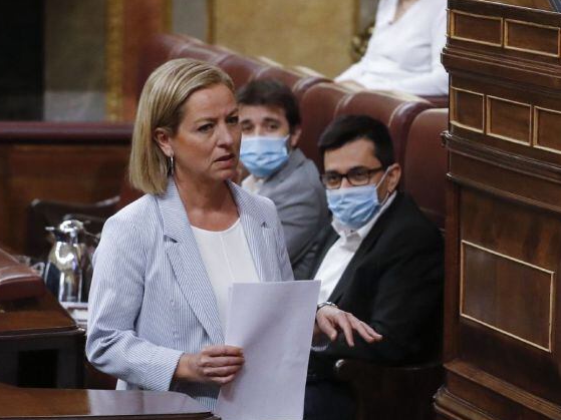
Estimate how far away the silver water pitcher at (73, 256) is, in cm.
1129.7
